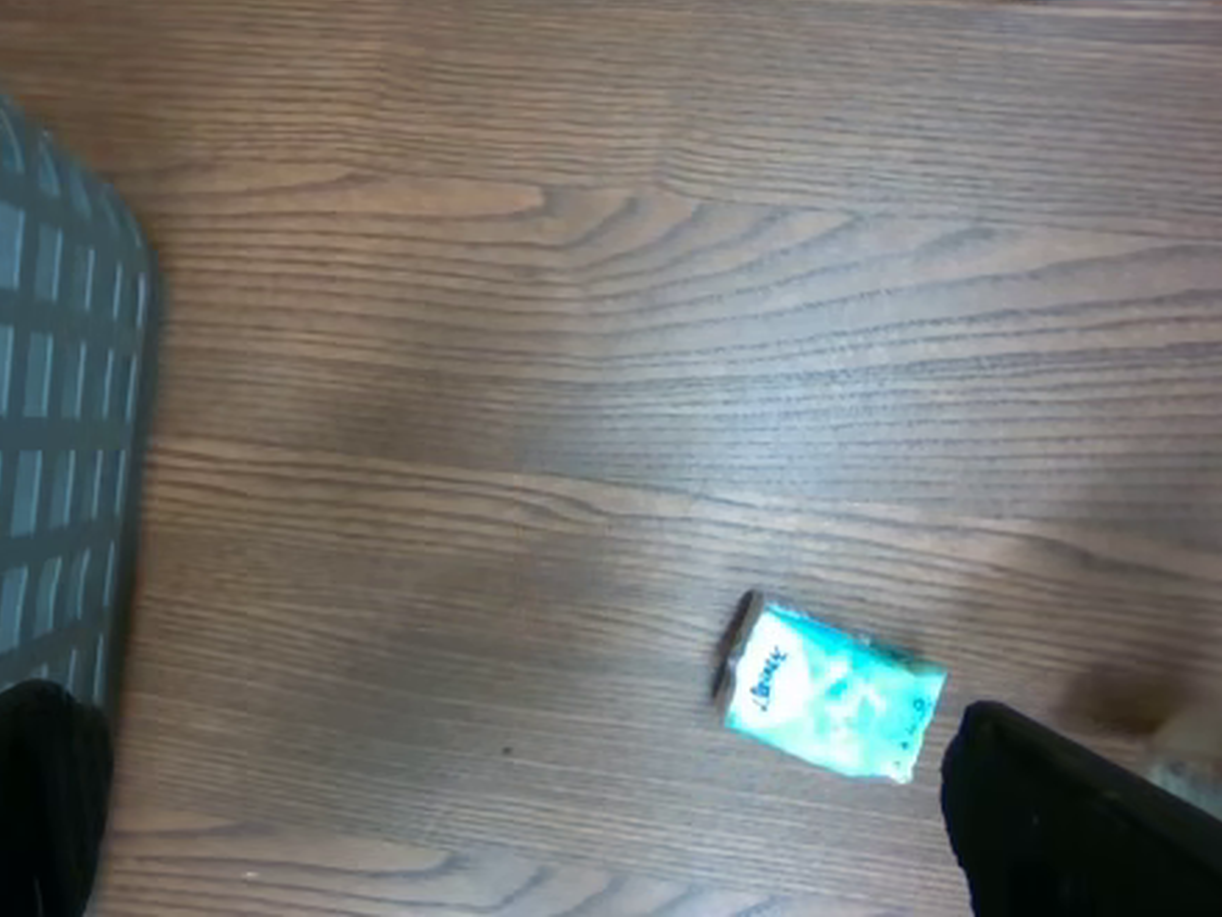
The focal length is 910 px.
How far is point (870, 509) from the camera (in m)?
0.371
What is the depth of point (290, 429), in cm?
39.2
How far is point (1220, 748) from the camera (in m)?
0.309
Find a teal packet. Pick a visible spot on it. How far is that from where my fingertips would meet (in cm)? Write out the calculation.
Where the fingertips would meet: pixel (509, 739), depth ≈ 9.5 cm
Teal packet: pixel (831, 696), depth ≈ 34.3 cm
Ahead = object depth - fingertip depth = 34.3 - 9.5 = 24.8 cm
Right of the fingertips ≈ 12.0 cm
Down from the fingertips ≈ 7.1 cm
Total distance = √(ahead² + right² + down²) = √(24.8² + 12.0² + 7.1²) = 28.5 cm
